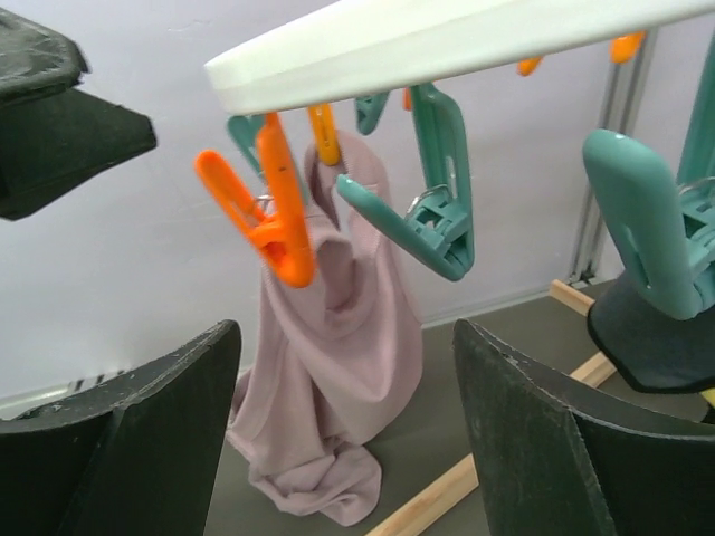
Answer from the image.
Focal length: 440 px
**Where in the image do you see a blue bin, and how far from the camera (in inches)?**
blue bin not visible

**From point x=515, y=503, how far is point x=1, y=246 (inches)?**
24.0

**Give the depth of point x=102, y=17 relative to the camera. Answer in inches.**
15.8

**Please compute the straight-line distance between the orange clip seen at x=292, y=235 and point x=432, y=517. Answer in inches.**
15.1

